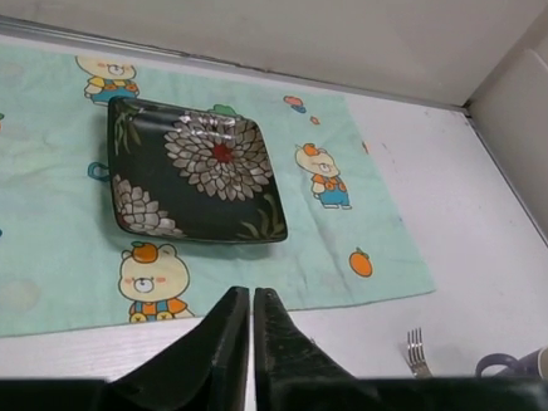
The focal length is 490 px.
How far past the fingertips, in the pointing direction, is the dark square plate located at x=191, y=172? A rough figure will do. Reply in plain English. Only counting the approach direction, the dark square plate is forward of the fingertip plane by 34 centimetres.
How far do the fingertips need to slide left or right to match up with the dark square plate? A rough figure will do. Reply in plain English. Seen from the wrist camera, the dark square plate is offset from the fingertips by 8 centimetres to the left.
